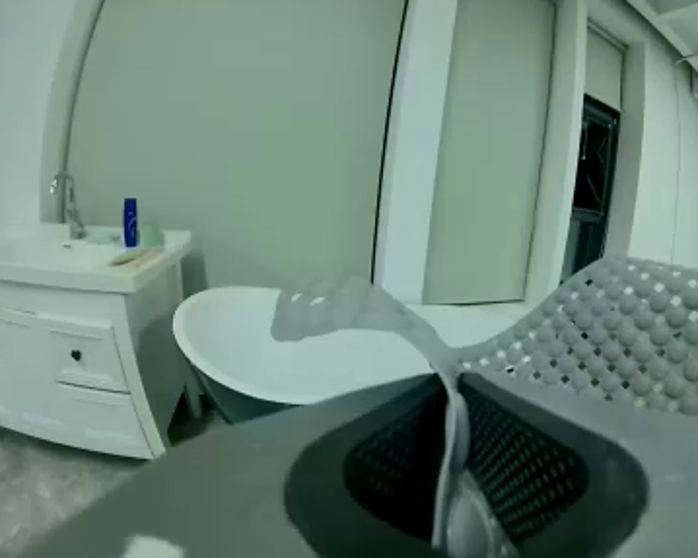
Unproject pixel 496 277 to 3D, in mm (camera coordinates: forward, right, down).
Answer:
(1414, 763, 8)

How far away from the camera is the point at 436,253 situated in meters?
1.323

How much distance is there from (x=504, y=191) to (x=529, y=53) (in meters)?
0.805

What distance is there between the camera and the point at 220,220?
1173mm

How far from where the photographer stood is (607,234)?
4.494 ft

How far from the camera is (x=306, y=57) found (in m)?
1.025

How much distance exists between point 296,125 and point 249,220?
414 mm

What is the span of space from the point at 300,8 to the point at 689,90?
2824mm

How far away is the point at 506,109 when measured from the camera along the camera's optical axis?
1.150m

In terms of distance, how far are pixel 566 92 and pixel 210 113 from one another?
166.2 cm

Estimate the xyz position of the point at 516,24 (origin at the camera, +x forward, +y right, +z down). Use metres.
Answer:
(1.002, 0.777, -1.335)

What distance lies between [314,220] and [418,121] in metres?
0.592

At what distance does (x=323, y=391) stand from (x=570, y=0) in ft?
7.449

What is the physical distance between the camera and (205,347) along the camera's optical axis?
771 mm

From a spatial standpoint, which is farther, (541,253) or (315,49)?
(541,253)

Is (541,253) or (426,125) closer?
(426,125)

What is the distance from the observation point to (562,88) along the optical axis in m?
1.032

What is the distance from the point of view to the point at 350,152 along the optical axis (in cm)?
116.4

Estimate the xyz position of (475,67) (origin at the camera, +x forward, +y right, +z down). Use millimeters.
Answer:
(1075, 540, -1009)

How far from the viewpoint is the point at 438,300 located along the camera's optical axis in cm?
139.4

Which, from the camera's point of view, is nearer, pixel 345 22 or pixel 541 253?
pixel 345 22
